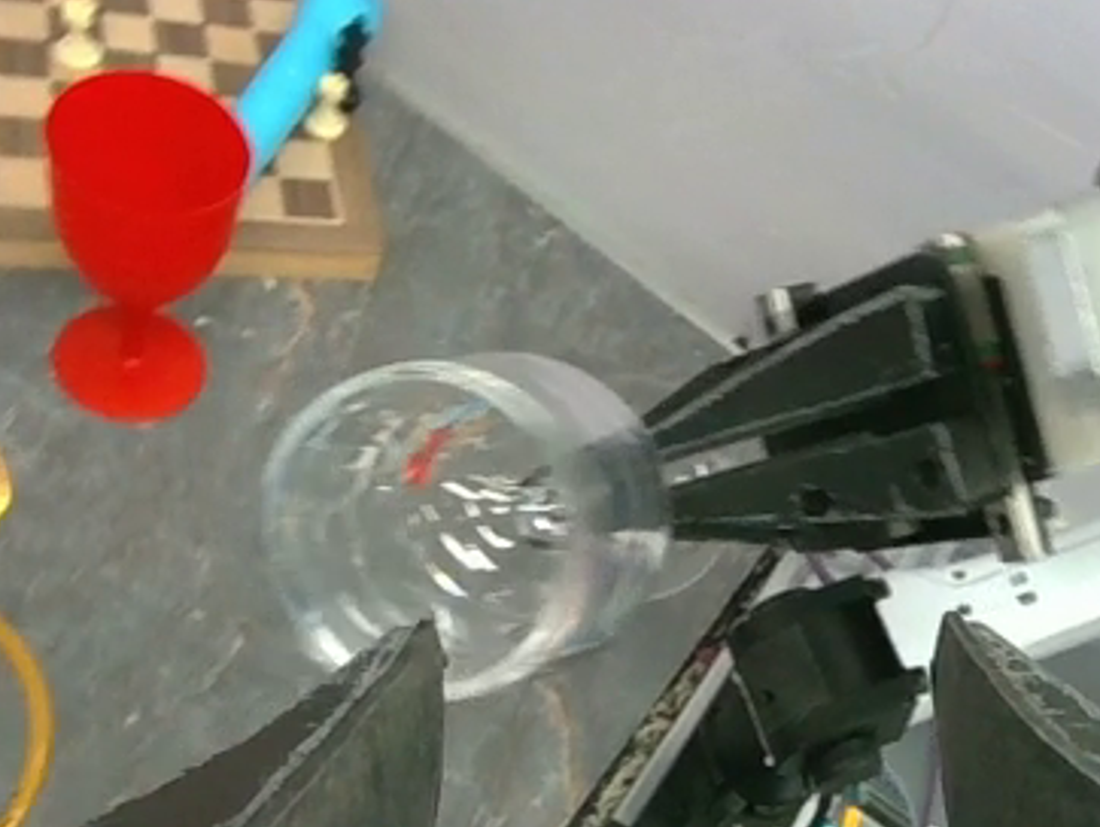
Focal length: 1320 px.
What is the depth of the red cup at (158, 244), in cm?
54.7
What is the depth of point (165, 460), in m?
0.67
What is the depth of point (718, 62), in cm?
80.5
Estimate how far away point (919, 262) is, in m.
0.31
